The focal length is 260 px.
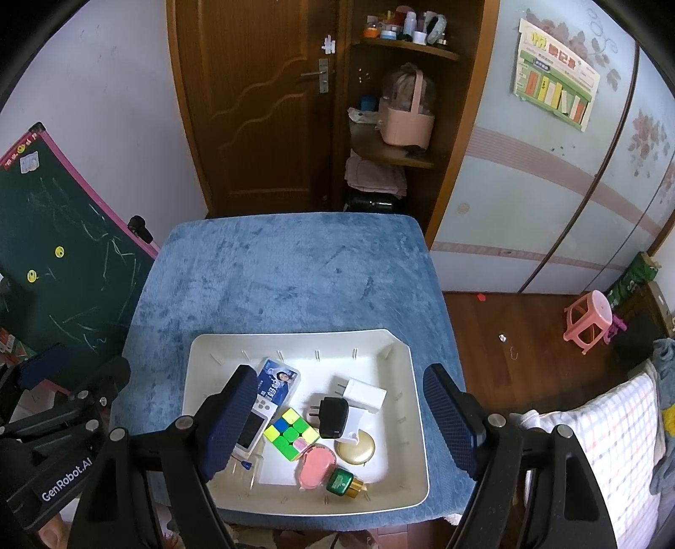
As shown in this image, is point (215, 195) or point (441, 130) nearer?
point (441, 130)

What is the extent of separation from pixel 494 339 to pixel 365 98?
1.341 metres

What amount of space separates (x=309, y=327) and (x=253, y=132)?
1.212 meters

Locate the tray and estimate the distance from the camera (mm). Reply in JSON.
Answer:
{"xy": [295, 342], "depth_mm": 360}

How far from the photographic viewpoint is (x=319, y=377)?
39.2 cm

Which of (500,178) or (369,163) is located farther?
(369,163)

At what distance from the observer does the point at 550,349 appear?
112.2cm

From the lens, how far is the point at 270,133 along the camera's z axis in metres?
1.128

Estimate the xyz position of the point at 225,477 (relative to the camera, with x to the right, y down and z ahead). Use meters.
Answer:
(-0.173, 0.265, 0.291)

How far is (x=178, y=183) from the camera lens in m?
1.091

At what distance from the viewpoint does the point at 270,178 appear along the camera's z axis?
1369mm

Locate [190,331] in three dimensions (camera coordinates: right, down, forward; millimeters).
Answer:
(-281, 61, 424)

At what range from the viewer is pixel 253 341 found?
35.1 centimetres

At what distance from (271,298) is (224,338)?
5.76 inches

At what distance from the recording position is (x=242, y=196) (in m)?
1.455

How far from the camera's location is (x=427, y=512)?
0.271m

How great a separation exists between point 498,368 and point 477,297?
410 mm

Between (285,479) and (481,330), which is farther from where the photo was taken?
(481,330)
